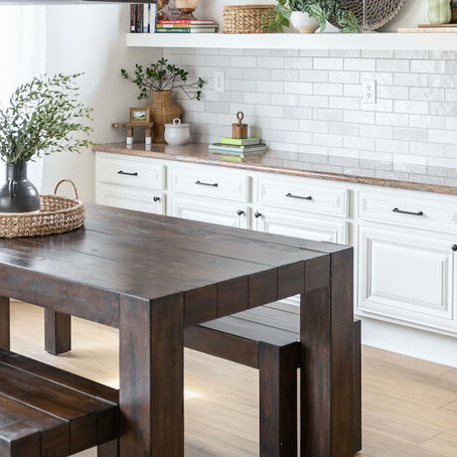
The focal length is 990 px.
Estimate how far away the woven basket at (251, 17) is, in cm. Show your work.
Endpoints: (222, 11), (273, 11)
True span ≈ 27.4 cm
Apparent span = 273 - 222 = 51 px
Distance = focal length × true span / apparent span = 990 × 27.4 / 51 = 531.9 cm
